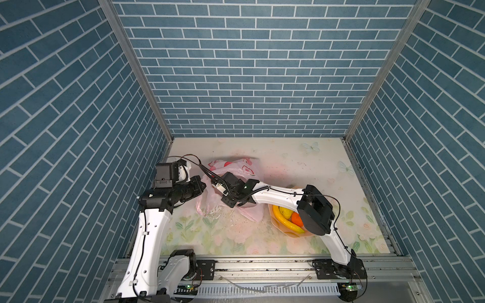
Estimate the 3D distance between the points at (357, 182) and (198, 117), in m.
1.008
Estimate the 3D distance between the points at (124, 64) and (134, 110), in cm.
20.5
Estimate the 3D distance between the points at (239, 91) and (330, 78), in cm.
47.4
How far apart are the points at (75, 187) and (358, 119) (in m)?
1.375
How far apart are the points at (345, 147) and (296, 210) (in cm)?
88.5
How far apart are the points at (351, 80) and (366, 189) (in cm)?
59.8
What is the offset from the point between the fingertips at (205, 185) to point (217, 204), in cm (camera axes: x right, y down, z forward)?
3.5, 9.6, 7.1
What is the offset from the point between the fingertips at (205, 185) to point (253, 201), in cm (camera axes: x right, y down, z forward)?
19.0, 4.3, -8.8
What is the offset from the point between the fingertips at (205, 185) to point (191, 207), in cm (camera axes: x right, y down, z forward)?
-11.5, 13.9, 17.6
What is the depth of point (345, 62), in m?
0.893
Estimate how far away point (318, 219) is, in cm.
52.8
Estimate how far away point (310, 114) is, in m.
1.129
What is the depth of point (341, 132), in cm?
124.9
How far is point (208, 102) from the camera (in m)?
1.064
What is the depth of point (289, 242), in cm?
82.4
